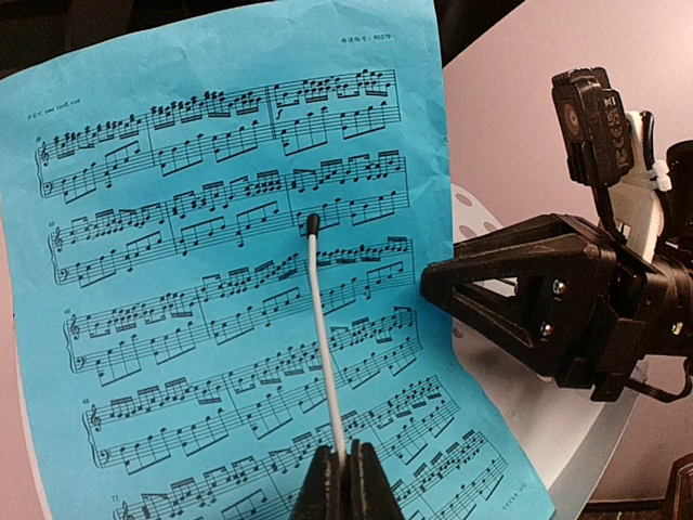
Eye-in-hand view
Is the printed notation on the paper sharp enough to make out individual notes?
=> Yes, mostly sharp
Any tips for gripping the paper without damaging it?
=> Pinch an edge gently, don't crease it
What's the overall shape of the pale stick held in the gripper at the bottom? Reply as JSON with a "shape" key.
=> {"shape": "long thin rod"}
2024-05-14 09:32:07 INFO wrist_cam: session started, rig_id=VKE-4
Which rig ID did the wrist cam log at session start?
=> VKE-4
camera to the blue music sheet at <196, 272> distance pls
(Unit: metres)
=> About 0.157 m.
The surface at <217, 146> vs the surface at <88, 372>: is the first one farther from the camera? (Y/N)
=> Y.
